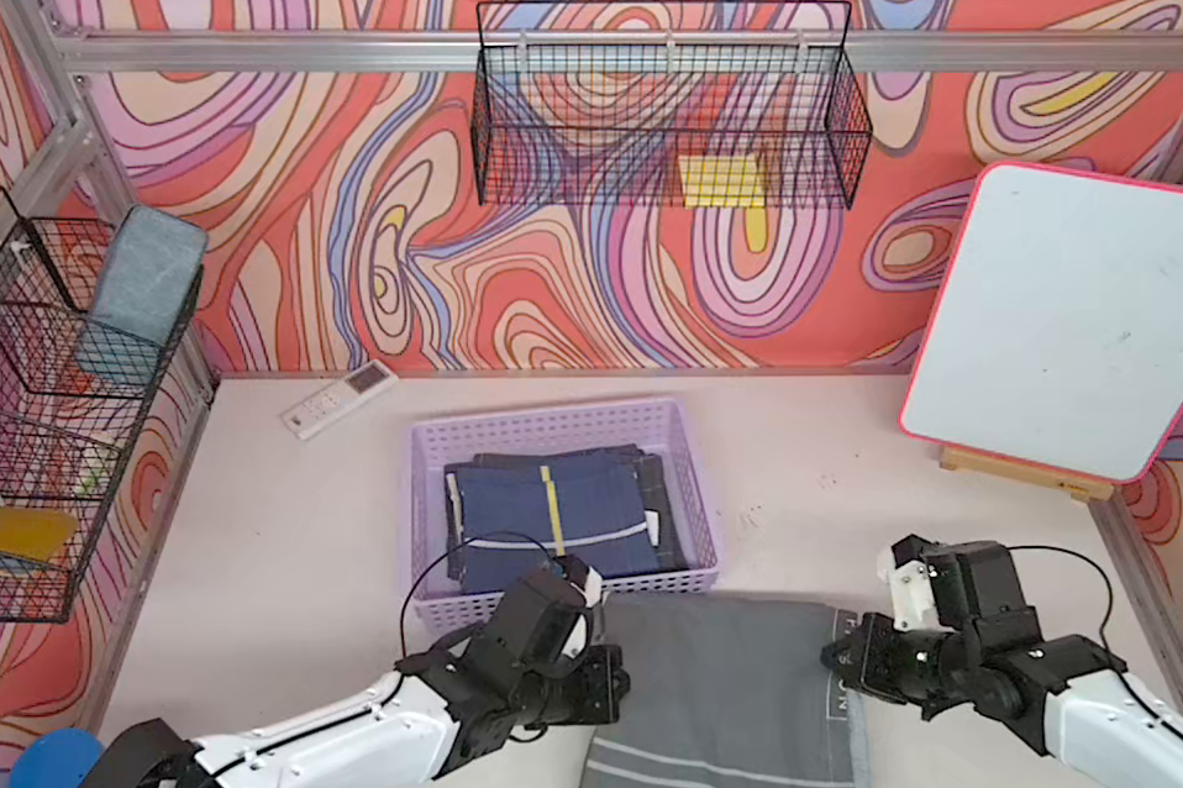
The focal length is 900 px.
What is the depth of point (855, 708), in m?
0.84
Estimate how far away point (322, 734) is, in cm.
53.4
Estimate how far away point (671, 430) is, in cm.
112.1
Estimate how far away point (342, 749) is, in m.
0.53
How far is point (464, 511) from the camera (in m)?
1.03
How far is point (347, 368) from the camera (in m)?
1.26
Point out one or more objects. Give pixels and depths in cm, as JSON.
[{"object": "pink framed whiteboard", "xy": [1077, 369], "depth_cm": 98.5}, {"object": "white remote control", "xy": [359, 388], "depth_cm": 119.1}]
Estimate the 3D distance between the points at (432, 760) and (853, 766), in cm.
42.9
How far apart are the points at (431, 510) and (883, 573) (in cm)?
52.3
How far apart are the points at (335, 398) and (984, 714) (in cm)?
85.6
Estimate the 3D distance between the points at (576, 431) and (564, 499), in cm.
9.9
